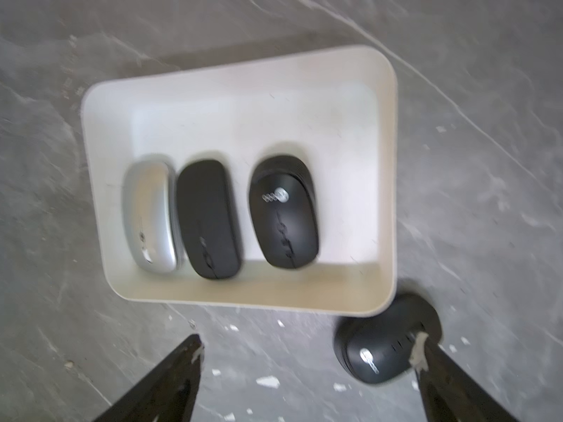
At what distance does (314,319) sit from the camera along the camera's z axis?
0.241 meters

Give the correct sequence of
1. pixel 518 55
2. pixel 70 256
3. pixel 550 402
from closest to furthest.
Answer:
pixel 518 55 → pixel 550 402 → pixel 70 256

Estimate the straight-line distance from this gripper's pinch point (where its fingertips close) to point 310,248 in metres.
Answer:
0.117

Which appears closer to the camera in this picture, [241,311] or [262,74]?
[262,74]

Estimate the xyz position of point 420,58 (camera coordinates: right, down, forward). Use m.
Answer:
(0.116, -0.117, 0.188)

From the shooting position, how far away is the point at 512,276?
18.8 cm

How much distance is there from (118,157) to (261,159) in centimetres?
16.6

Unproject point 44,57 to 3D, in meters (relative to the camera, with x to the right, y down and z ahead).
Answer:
(-0.266, -0.161, 0.290)

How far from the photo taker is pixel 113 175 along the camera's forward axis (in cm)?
27.9

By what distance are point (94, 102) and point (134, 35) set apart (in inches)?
3.00

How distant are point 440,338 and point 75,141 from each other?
428mm

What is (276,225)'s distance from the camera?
206 mm

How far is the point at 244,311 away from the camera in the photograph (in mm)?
262

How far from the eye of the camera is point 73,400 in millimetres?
350

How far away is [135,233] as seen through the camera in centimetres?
26.0

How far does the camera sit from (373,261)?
0.216 metres

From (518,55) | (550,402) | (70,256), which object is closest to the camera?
(518,55)

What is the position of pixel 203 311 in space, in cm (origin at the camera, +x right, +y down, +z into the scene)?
(-8.7, 10.6, 27.6)

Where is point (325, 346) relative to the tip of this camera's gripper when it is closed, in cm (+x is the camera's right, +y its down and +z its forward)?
(3.8, 8.0, 14.7)

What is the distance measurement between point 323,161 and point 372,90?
0.226ft

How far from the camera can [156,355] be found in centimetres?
30.2

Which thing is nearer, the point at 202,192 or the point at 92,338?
the point at 202,192

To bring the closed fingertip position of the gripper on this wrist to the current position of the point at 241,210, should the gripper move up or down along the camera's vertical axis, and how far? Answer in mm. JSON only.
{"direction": "up", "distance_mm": 51}

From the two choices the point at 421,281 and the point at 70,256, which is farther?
the point at 70,256

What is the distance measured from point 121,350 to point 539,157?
0.476 metres

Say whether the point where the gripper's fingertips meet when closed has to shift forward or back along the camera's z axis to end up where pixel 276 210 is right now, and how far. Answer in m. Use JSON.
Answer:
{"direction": "forward", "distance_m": 0.108}

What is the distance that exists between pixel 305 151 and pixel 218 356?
0.235 meters
